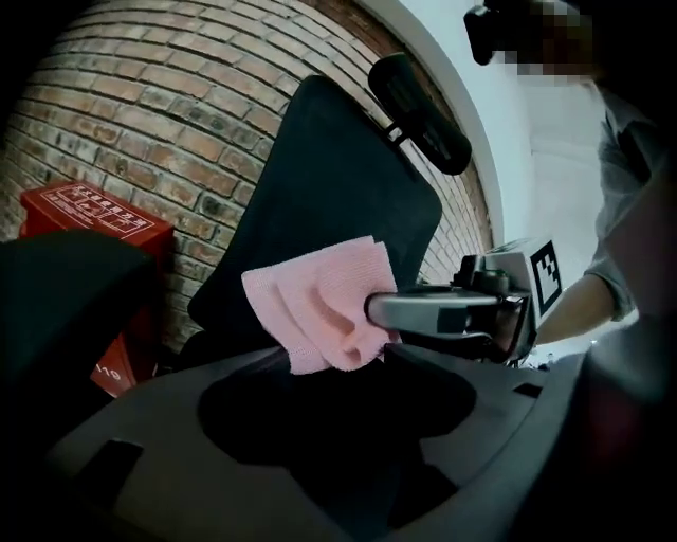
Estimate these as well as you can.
depth of the cloth seen at column 316, row 302
(in inches) Just the number.
Answer: 4.3
depth of the point at column 316, row 272
(in inches) Just the number.
Answer: 4.4
depth of the point at column 196, row 286
(in inches) Just the number.
Answer: 13.9
depth of the point at column 431, row 336
(in inches) Just the number.
Answer: 4.0
depth of the point at column 424, row 233
(in inches) Just the number.
Answer: 17.4
depth of the point at column 360, row 250
(in inches) Just the number.
Answer: 4.9
Range to the point at column 377, row 173 (inches)? Just the number.
Answer: 13.1
